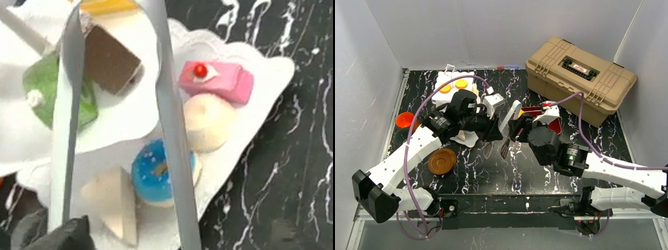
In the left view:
* **distance between the surface at column 319, row 220 and the white three-tier square-plate stand at column 2, row 125:** 28 centimetres.
* **depth to the blue donut at column 154, row 172:** 48 centimetres.
* **the surface at column 319, row 220 depth estimate:** 41 centimetres.
